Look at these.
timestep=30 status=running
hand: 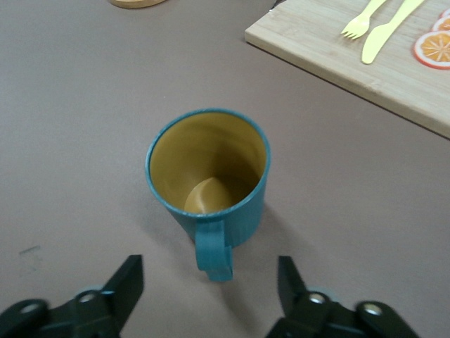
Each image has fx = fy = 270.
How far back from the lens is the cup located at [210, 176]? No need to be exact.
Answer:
271 mm
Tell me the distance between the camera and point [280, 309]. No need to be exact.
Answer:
215 mm
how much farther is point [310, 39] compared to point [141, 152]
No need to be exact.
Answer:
48 mm
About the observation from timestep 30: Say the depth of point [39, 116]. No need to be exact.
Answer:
348 mm
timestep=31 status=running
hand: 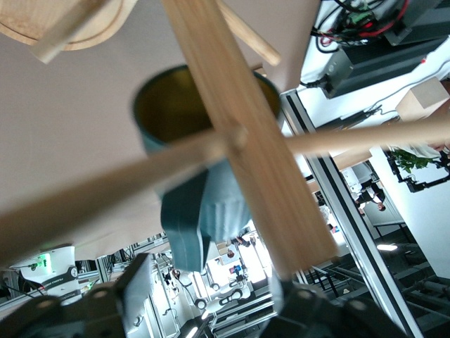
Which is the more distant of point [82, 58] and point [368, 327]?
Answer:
point [82, 58]
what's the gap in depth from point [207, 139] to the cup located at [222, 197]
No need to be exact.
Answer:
45 mm
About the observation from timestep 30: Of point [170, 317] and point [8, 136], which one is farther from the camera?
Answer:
point [8, 136]
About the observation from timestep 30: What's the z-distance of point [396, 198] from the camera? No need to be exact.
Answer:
252 mm
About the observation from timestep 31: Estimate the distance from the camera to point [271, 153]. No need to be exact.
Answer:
99 mm
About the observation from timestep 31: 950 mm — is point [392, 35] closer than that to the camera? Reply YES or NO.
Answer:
YES
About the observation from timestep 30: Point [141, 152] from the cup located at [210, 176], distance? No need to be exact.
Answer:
90 mm
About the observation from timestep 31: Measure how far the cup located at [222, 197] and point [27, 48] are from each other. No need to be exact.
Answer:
301 mm
